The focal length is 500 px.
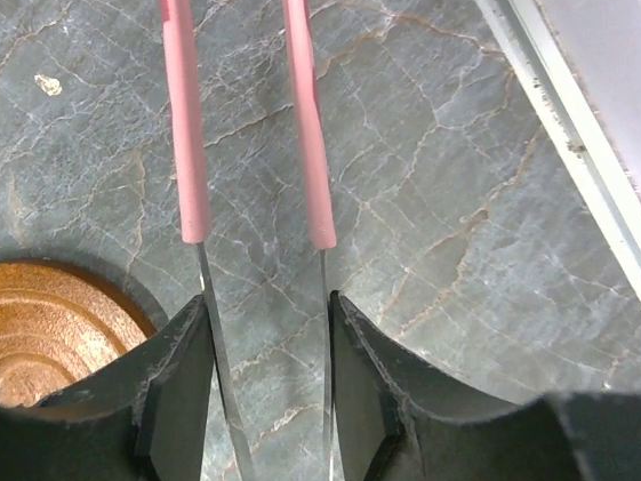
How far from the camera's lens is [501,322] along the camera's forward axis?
0.653 feet

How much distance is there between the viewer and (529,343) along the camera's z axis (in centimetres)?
20.1

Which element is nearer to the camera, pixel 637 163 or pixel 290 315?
pixel 290 315

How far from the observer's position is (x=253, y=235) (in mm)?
187

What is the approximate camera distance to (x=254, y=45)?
180 millimetres

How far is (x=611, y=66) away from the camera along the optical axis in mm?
212

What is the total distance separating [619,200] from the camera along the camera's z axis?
0.705 feet

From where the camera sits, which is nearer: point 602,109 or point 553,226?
point 553,226

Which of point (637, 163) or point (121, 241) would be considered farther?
point (637, 163)

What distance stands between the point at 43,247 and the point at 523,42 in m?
0.20

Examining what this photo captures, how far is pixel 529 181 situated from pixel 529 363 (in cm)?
7.2

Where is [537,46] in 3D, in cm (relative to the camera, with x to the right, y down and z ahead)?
(8.3, -7.5, 19.8)

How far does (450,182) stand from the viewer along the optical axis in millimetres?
192

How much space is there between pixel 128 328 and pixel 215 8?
0.395ft

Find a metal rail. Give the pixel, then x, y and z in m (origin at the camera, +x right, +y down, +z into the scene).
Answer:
(584, 179), at (0.100, -0.023, 0.198)

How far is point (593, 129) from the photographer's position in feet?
0.70

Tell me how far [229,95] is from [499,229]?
0.375 feet

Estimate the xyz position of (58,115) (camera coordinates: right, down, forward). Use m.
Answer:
(-0.097, -0.046, 0.176)
